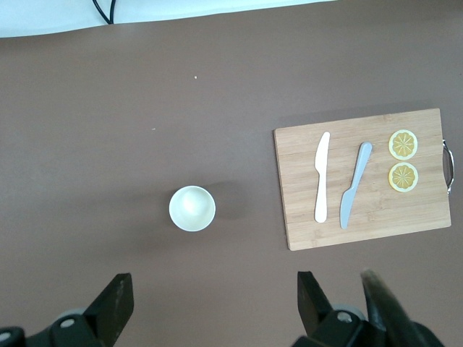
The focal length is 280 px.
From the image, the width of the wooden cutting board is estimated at 13 inches.
